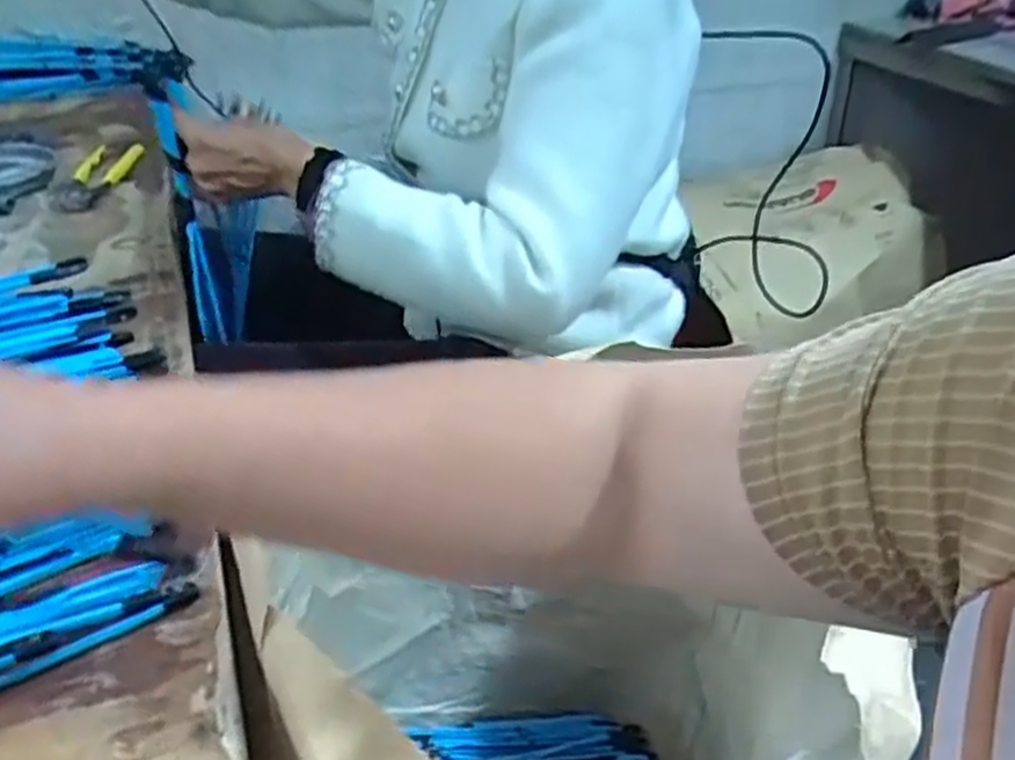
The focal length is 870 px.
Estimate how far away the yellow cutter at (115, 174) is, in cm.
97.3
